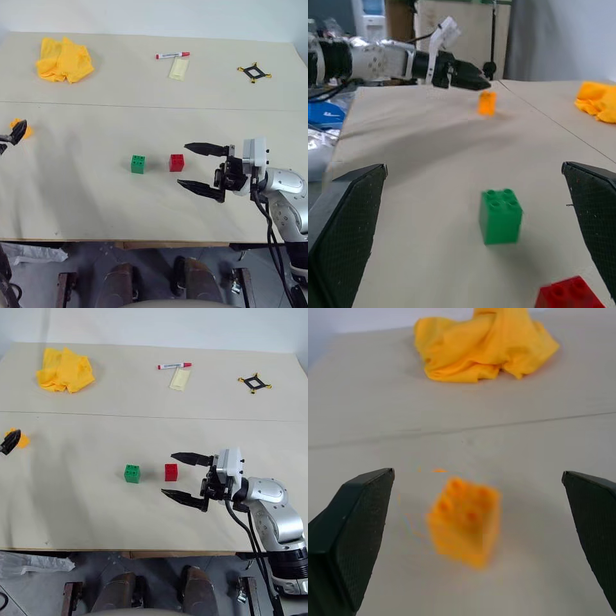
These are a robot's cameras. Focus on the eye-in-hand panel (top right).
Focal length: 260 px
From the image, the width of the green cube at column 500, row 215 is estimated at 4.2 centimetres.
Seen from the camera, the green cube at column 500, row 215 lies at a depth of 22.2 centimetres.
